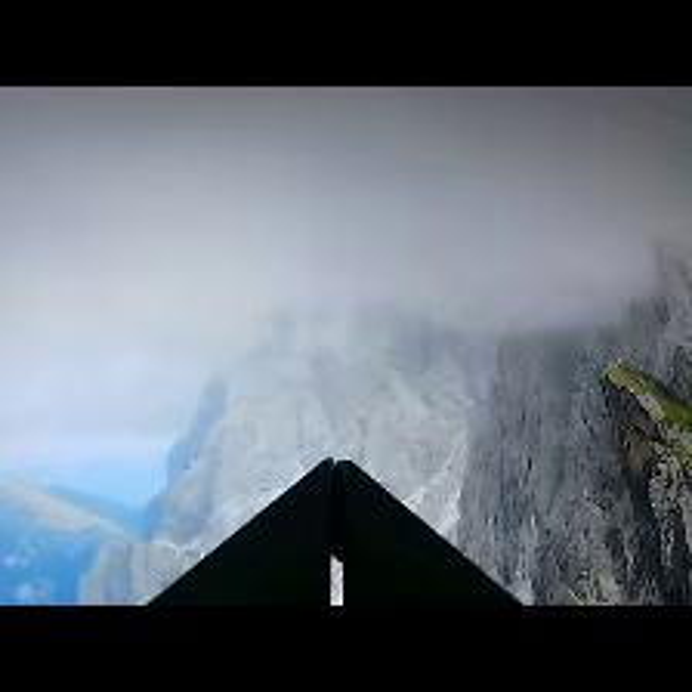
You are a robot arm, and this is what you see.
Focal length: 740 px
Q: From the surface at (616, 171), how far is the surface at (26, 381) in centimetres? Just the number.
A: 53.6
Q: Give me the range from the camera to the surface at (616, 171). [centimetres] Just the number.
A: 67.6
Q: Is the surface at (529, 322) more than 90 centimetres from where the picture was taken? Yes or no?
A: no
